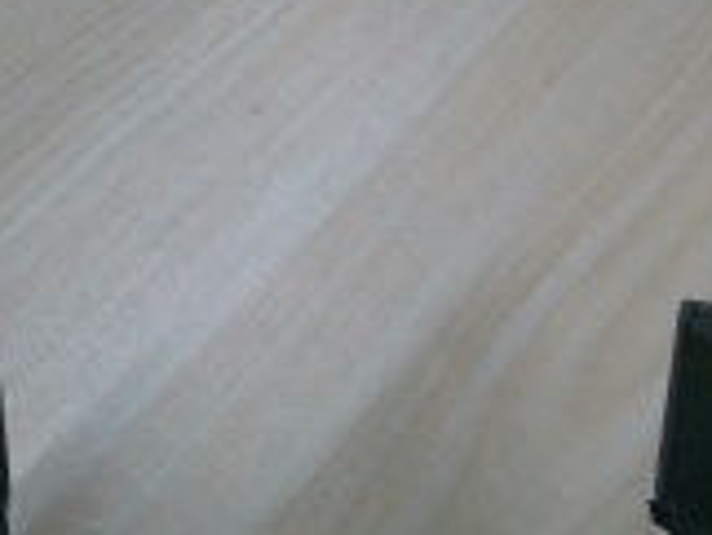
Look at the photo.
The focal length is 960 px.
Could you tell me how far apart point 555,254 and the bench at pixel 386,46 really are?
4.2 centimetres
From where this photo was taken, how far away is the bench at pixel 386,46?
15.3 centimetres
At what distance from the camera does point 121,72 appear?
14.2 centimetres
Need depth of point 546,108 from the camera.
15.3 centimetres
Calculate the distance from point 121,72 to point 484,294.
6.3 centimetres
